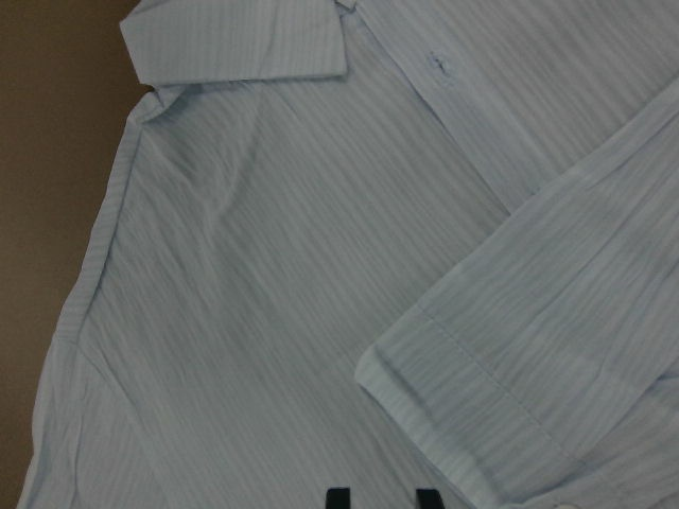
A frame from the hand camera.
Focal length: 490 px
**How far is point (381, 399) to point (432, 391) (millimeters)? A rough figure will do.**
24

**What depth does the camera see point (332, 47) at (millimeters)? A rough figure will do.**
236

**How far is point (335, 80) from me, looking through this camera (millimeters)? A rough figure will do.**
238

**Point (432, 391) or point (98, 101), which one's closer?**
point (432, 391)

**between point (214, 271) and point (650, 308) which is further from camera**
point (214, 271)

**Please report the distance between the lens and point (381, 399). In millimeters, please. A rough figure will do.**
229

